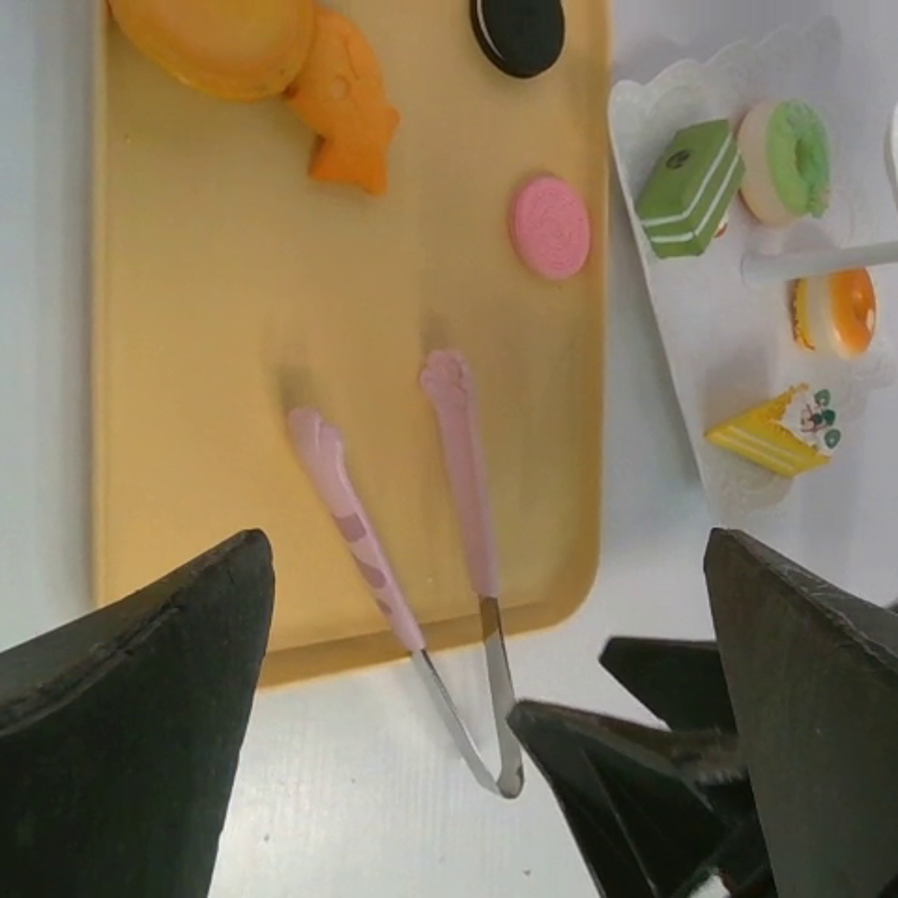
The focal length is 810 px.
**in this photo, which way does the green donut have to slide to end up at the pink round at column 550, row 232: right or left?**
left

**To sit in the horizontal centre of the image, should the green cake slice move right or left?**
left

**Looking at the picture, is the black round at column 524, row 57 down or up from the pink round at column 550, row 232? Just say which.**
up

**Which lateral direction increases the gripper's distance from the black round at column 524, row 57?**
left

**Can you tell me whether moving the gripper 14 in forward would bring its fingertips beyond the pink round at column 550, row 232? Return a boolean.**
True

